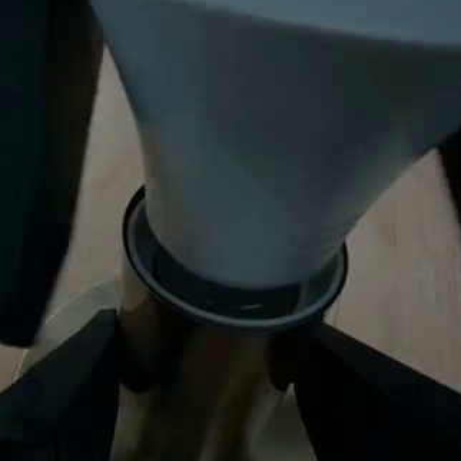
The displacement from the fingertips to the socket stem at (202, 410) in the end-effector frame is 0.2 centimetres to the left, 0.6 centimetres down and 1.9 centimetres back.
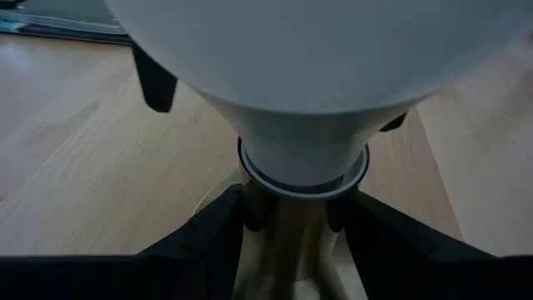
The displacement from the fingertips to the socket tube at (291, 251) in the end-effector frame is 0.2 centimetres to the left, 1.0 centimetres down and 1.9 centimetres back.
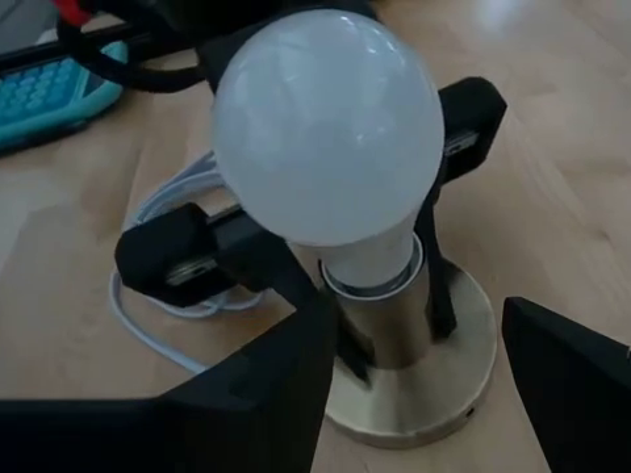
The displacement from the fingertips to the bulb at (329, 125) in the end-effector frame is 2.1 centimetres to the left, 4.6 centimetres up and 0.1 centimetres forward.
